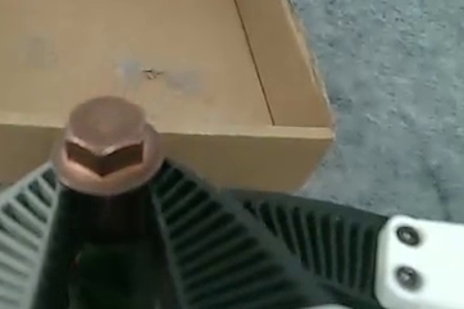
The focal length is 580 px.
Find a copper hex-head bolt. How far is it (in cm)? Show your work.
Pixel: (108, 153)
Edges: (66, 129), (157, 170)
Size in the image = sqrt((157 - 66)**2 + (170 - 129)**2) = 100 px
Real size ~ 2.0 cm
Distance from the camera = focal length * real size / size in the image = 580 * 2.0 / 100 = 11.6 cm
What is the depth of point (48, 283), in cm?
8.9
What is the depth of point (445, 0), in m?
0.451
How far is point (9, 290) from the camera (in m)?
0.083
